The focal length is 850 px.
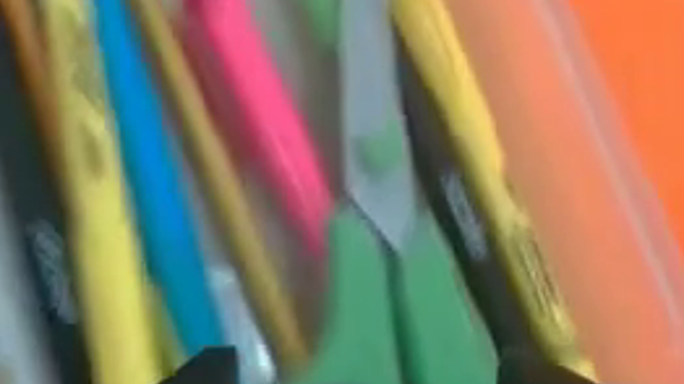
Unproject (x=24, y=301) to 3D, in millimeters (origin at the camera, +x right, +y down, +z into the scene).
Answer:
(-63, 22, 163)

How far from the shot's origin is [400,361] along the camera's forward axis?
6.70 inches

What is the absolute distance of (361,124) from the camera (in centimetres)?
18.9

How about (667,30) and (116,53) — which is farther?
(667,30)

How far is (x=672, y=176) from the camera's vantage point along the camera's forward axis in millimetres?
238

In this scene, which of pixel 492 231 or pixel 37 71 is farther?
pixel 492 231

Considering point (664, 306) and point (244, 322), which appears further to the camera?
point (664, 306)

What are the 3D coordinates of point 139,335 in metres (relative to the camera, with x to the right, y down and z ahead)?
(-0.037, 0.026, 0.151)

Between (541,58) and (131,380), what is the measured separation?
4.74 inches

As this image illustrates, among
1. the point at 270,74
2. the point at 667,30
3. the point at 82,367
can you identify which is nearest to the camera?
the point at 82,367

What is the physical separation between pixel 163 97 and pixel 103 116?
0.022 meters

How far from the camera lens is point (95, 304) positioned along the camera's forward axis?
0.152m

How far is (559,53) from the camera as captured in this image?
0.203 m

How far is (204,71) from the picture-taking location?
0.188 meters

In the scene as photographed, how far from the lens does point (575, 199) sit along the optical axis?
0.200 m

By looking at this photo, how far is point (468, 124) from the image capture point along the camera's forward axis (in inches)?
7.86

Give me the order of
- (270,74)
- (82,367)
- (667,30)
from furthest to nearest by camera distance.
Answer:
1. (667,30)
2. (270,74)
3. (82,367)

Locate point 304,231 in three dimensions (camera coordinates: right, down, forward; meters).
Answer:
(-0.008, 0.009, 0.182)

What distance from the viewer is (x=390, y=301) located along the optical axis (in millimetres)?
172

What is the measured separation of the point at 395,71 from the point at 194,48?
0.047 meters

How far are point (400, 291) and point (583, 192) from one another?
5.5 centimetres

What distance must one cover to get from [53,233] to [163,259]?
0.072 ft

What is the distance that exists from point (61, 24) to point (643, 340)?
0.142m
